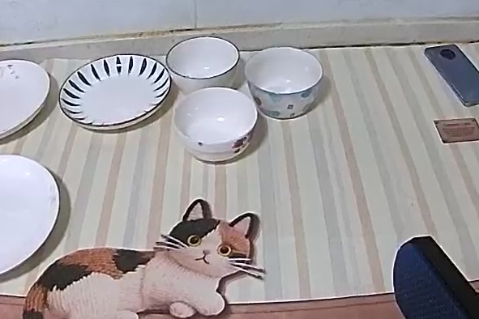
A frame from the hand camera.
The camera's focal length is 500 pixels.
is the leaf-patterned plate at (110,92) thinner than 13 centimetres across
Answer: No
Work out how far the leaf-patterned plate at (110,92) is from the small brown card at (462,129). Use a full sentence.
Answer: Taking depth into account, the leaf-patterned plate at (110,92) and the small brown card at (462,129) are 55.0 centimetres apart.
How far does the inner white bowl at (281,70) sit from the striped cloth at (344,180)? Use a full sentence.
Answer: Between the striped cloth at (344,180) and the inner white bowl at (281,70), the distance is 20.2 centimetres.
